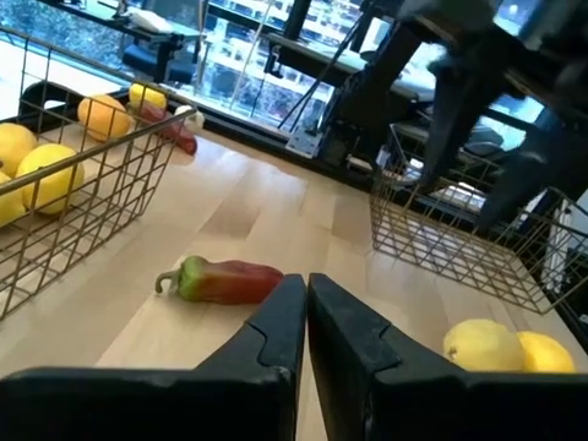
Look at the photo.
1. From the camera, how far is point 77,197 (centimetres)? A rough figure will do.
Its depth is about 38 cm.
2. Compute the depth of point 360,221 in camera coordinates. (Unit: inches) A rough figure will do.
Depth: 23 in.
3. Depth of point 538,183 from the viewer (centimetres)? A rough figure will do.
It's 25 cm away.
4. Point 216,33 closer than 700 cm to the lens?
yes
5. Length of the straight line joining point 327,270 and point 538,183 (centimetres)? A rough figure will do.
Somewhere around 23 cm.
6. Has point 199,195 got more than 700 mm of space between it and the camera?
no
